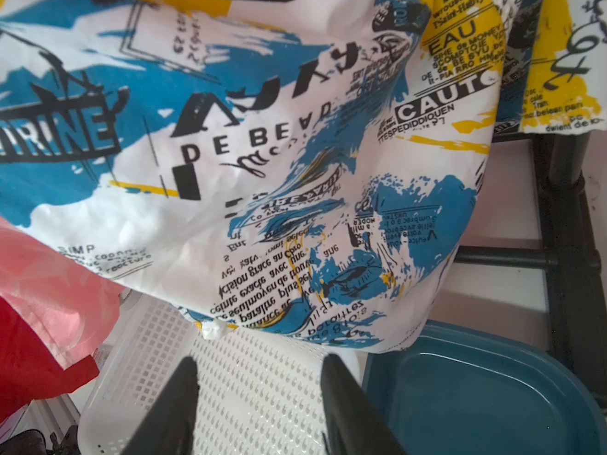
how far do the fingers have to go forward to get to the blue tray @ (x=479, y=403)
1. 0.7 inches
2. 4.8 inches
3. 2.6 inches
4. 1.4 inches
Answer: 2
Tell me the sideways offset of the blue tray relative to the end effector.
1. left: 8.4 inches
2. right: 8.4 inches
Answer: 2
